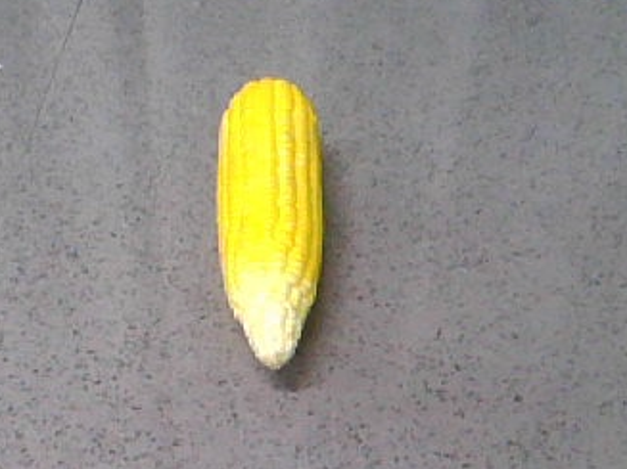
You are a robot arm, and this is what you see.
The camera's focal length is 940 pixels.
- grip width for the corn: 45 mm
